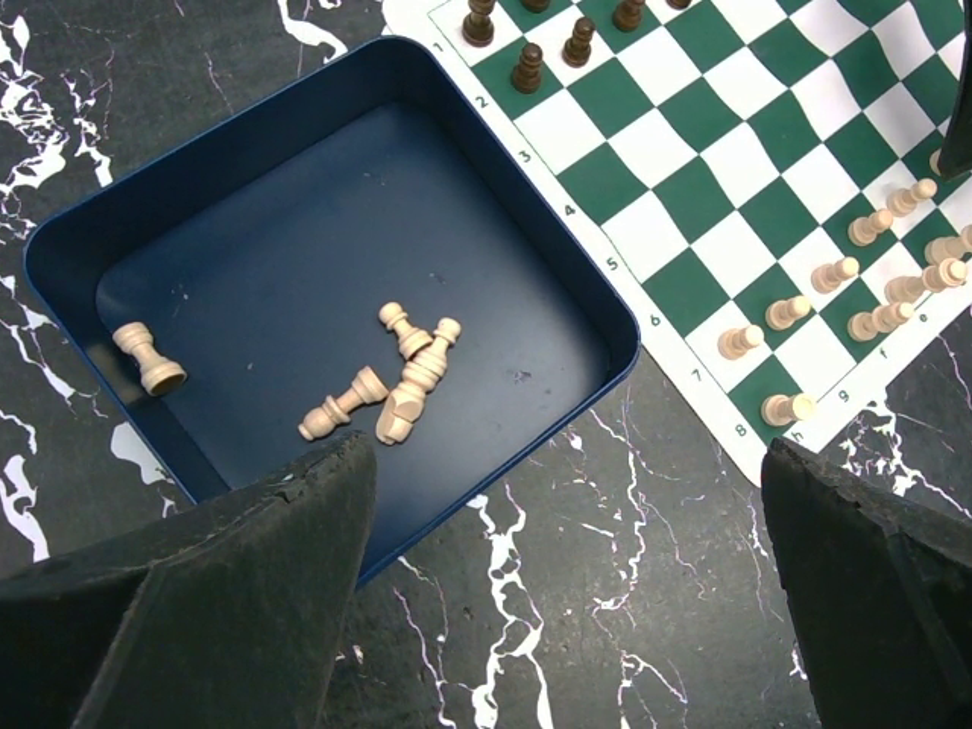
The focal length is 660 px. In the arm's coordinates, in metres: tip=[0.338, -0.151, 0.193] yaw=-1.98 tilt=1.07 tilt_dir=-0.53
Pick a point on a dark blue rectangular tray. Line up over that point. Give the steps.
Dark blue rectangular tray: at (350, 201)
Going straight down, the gripper lands at: (506, 465)
Gap right in the picture ≈ -0.074 m
Gap up in the picture ≈ 0.130 m
Picture right, in the arm's axes = (cos(yaw), sin(yaw)) = (cos(-1.98), sin(-1.98)) = (-0.398, -0.917)
Picture up, in the arm's axes = (-sin(yaw), cos(yaw)) = (0.917, -0.398)
Move = gap right × picture right + gap up × picture up = -0.074 × (-0.398, -0.917) + 0.130 × (0.917, -0.398) = (0.149, 0.016) m
New position = tip + move = (0.338, -0.151) + (0.149, 0.016) = (0.487, -0.135) m
Length of the move = √(0.149² + 0.016²) = 0.150 m
Lined up before the move (within 0.02 m)? 0.150 ≥ 0.02, so no
